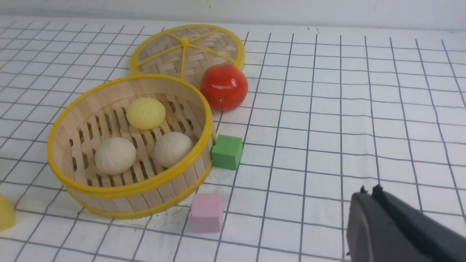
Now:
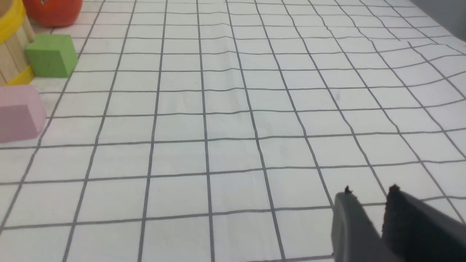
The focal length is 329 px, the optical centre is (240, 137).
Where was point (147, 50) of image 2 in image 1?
[296, 144]
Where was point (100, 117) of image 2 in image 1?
[261, 218]
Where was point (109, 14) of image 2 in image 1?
[264, 96]
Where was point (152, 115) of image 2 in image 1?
[299, 223]
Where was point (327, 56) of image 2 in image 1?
out of view
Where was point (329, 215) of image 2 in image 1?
out of view
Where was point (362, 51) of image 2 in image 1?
out of view
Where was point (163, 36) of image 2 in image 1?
[308, 127]
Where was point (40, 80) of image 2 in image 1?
[216, 169]
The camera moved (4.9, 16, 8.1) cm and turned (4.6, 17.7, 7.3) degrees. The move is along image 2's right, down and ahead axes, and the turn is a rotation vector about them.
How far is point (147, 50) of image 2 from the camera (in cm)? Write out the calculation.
Match in image 1: (296, 144)
Lens distortion: small
Without the rotation = (296, 144) rotated by (-4.6, -17.7, -7.3) degrees = (196, 170)
Parallax in y = 170 - 50 = 120 px
Pixels from centre = 170 - 137 = 33 px
Depth = (focal length · move down - pixels from centre · move ahead) / parallax = (329 · 16 - 33 · 8.1) / 120 = (5264 - 267.3) / 120 = 4996.7 / 120 = 41.6 cm
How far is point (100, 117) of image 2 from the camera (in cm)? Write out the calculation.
Match in image 1: (261, 218)
Lens distortion: small
Without the rotation = (261, 218) rotated by (-4.6, -17.7, -7.3) degrees = (170, 252)
Parallax in y = 252 - 117 = 135 px
Pixels from centre = 252 - 137 = 115 px
Depth = (focal length · move down - pixels from centre · move ahead) / parallax = (329 · 16 - 115 · 8.1) / 135 = (5264 - 931.5) / 135 = 4332.5 / 135 = 32.1 cm
